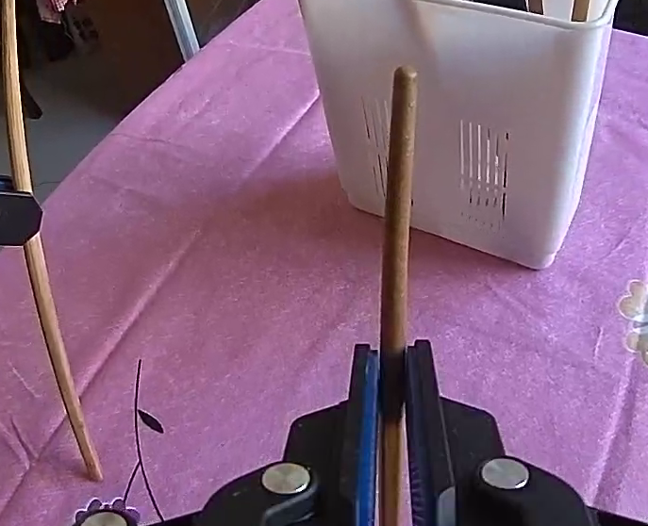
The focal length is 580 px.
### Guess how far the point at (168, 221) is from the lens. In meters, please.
0.386 meters

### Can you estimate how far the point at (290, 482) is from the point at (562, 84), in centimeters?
18.7 centimeters

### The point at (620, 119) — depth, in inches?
14.7 inches

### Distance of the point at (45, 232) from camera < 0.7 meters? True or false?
True

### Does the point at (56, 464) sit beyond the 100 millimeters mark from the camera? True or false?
True

